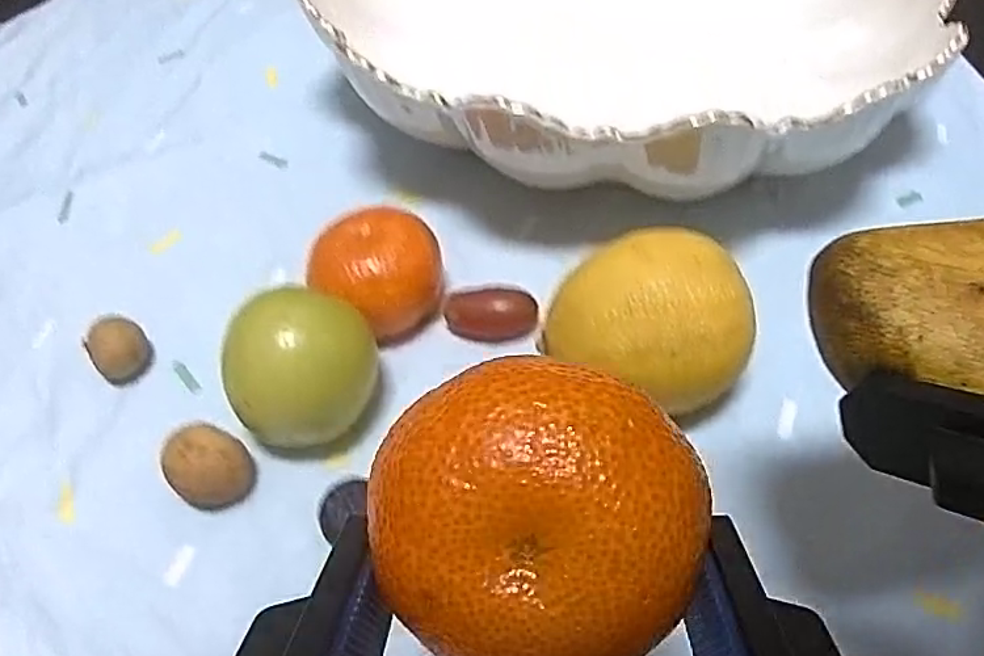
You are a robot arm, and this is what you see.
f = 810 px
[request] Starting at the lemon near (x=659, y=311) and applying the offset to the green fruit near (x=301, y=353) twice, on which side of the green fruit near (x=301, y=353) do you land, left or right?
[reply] left
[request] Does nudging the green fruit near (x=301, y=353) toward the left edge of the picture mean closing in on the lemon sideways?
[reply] no
